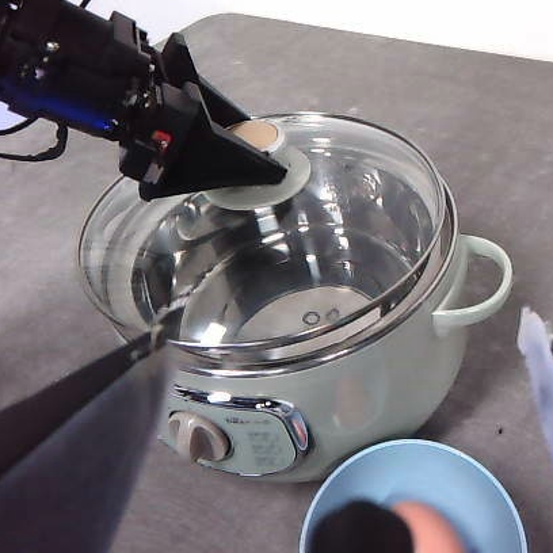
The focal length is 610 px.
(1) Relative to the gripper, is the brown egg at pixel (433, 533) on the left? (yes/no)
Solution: No.
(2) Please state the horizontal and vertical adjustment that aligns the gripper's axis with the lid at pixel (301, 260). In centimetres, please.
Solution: left 4.3 and down 14.7
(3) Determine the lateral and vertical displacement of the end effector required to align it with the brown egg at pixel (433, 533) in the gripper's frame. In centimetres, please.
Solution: right 4.9 and down 23.3
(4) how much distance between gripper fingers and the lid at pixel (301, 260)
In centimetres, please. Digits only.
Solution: 39.6
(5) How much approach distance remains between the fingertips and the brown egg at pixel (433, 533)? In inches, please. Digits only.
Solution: 6.3
